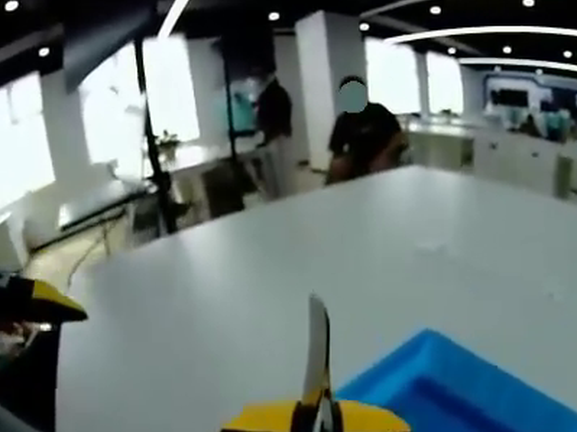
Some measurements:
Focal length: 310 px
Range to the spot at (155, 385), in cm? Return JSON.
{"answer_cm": 27.0}
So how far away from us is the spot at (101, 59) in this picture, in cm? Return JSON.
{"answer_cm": 67.0}
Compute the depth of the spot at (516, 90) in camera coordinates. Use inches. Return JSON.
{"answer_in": 142.5}
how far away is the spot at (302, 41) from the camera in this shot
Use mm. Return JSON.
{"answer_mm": 3758}
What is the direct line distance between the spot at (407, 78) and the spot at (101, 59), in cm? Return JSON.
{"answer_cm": 531.7}
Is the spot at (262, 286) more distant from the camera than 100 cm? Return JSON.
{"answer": false}
